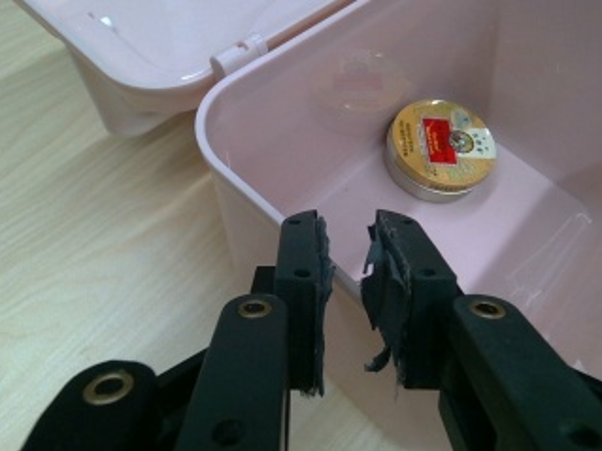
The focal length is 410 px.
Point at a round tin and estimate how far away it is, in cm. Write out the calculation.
Position in the image: (442, 148)
Endpoints: (400, 112), (473, 186)
Apparent span = √((473 − 400)² + (186 − 112)²) = 104 px
Actual span ≈ 6.8 cm
Depth = focal length × actual span ÷ apparent span = 410 × 6.8 ÷ 104 = 26.8 cm
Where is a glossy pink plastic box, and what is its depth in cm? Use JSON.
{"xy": [576, 238], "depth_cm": 26.9}
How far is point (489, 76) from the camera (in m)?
0.271
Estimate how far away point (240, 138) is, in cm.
16.1
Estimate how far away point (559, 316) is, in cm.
24.3
